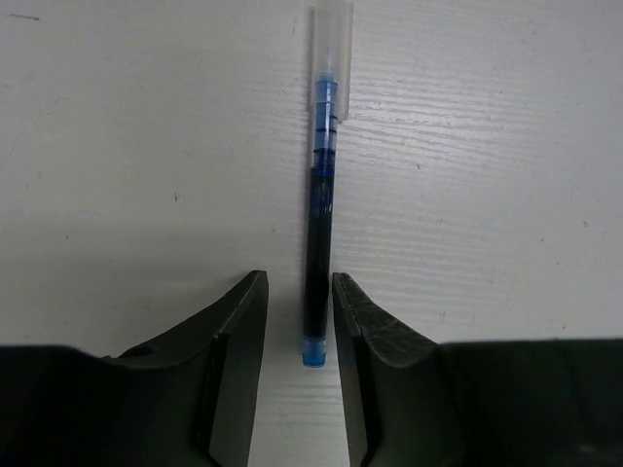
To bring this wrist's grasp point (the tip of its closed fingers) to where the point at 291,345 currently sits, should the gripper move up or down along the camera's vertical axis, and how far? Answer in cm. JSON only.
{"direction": "down", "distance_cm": 2.7}

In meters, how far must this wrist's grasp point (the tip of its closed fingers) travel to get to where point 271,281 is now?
0.011

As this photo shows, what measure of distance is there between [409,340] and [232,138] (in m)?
0.102

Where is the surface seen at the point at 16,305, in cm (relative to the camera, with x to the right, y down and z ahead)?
(-11.2, 2.5, 14.2)

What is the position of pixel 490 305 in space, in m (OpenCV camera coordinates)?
(0.076, 0.028, 0.163)

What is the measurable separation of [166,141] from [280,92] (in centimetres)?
4.7

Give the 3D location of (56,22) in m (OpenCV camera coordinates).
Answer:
(-0.092, -0.077, 0.135)

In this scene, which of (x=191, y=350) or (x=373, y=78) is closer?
(x=191, y=350)

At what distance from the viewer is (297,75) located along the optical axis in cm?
14.6

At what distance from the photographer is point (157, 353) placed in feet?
0.238

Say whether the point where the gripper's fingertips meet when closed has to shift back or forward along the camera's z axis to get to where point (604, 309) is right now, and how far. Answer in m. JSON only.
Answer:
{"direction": "forward", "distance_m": 0.020}

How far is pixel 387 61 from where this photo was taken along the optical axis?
149 mm

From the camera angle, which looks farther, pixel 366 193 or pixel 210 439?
pixel 366 193

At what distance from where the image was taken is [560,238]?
164 millimetres

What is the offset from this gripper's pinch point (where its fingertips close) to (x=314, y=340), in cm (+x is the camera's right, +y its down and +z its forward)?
(0.6, 2.4, 0.3)

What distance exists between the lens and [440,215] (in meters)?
0.157

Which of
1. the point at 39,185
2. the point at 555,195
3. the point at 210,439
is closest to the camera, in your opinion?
the point at 210,439

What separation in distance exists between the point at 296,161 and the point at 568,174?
0.382 feet

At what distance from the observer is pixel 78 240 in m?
0.142

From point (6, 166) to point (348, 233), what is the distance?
129mm

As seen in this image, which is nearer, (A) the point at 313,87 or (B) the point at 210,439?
(B) the point at 210,439

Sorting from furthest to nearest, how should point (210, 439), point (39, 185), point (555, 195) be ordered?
point (555, 195)
point (39, 185)
point (210, 439)

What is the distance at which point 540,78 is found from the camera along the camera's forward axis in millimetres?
157

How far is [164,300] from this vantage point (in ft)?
0.484

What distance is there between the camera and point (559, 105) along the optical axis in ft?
0.520

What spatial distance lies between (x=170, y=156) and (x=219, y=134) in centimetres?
2.0

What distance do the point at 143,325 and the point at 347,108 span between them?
11.6 centimetres
